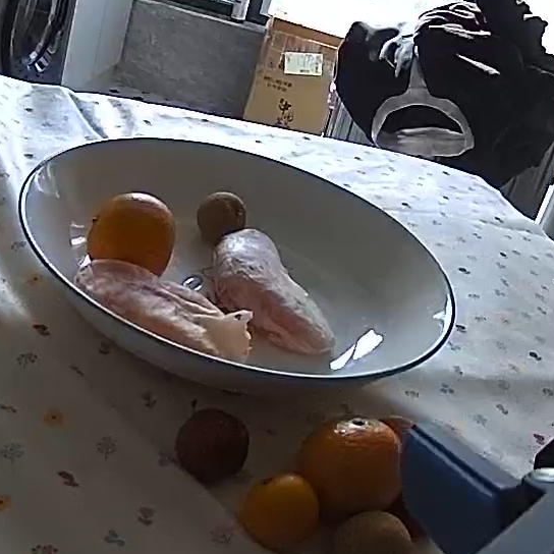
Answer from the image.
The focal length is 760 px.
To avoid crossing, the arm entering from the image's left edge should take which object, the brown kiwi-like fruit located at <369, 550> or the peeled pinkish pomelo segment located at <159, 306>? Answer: The peeled pinkish pomelo segment
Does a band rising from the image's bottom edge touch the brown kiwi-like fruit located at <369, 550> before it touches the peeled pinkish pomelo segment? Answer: Yes
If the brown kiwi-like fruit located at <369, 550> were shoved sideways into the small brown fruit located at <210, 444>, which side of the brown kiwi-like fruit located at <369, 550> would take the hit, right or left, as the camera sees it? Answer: Left
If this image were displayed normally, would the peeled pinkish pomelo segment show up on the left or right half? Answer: Left
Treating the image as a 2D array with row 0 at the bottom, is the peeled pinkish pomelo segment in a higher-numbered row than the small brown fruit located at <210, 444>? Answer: Yes
